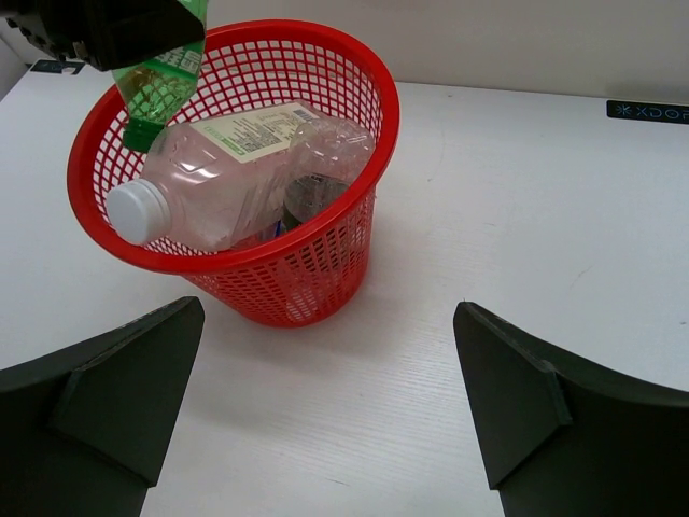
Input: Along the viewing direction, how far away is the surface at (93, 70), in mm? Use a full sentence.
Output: The surface at (93, 70) is at a depth of 772 millimetres.
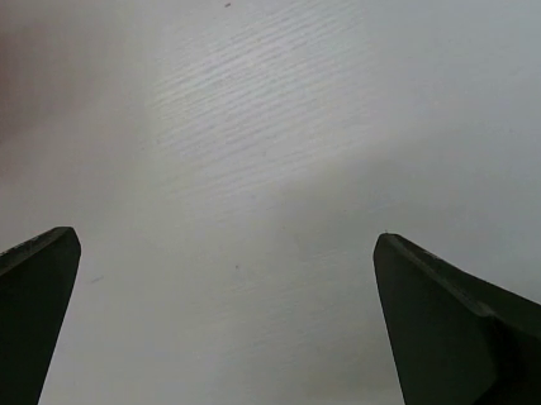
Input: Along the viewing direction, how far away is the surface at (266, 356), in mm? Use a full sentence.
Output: The surface at (266, 356) is at a depth of 331 millimetres.
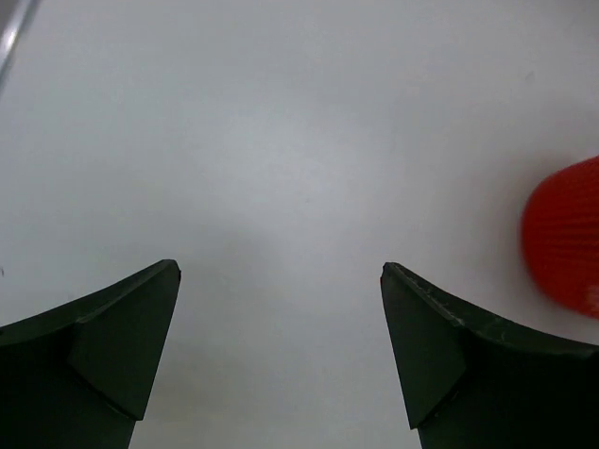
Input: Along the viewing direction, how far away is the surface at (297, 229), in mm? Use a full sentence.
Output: The surface at (297, 229) is at a depth of 382 millimetres.
